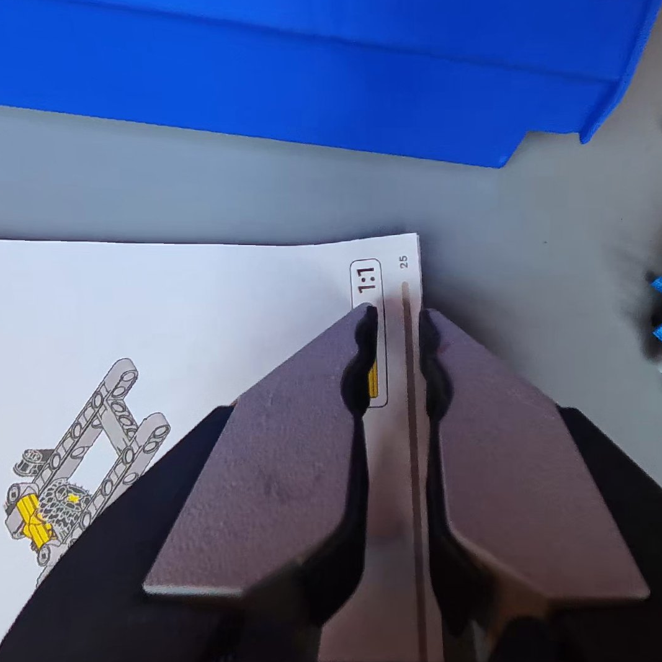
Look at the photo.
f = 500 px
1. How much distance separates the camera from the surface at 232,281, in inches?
6.5 in.
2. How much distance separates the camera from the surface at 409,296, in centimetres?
16.1 cm.
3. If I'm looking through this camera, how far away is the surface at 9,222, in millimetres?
176 mm.
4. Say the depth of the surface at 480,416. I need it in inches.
3.5 in.
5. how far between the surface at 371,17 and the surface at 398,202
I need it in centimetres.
6.2 cm.
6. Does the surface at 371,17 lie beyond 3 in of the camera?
Yes.
